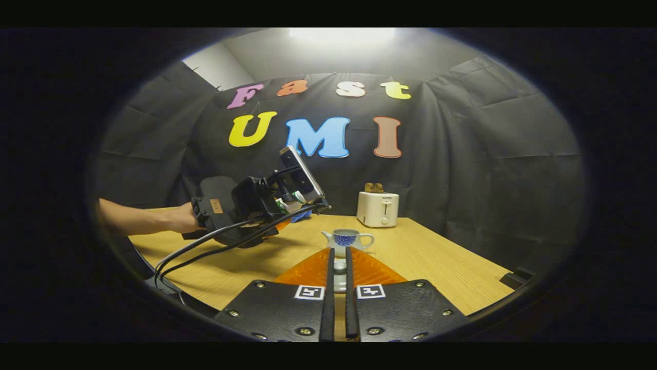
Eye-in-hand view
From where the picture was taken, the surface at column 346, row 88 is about 0.739 metres away.
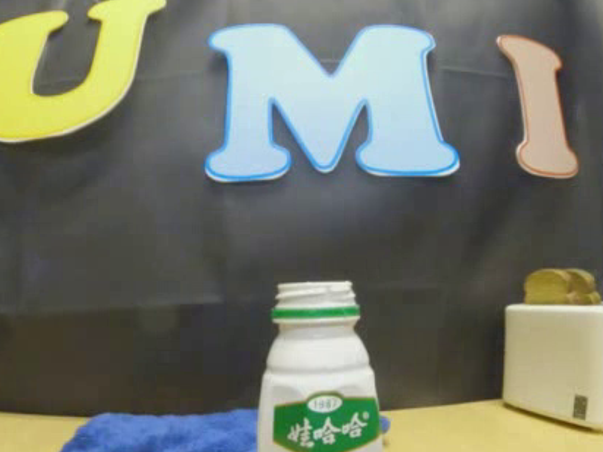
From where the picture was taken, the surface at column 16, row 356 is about 0.602 metres away.
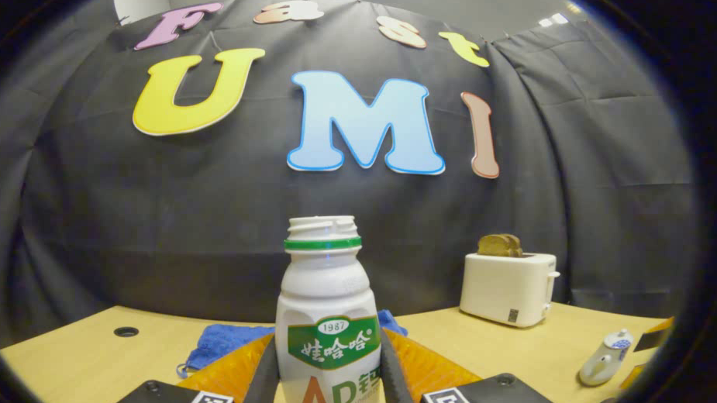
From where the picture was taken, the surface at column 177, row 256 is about 0.419 metres away.
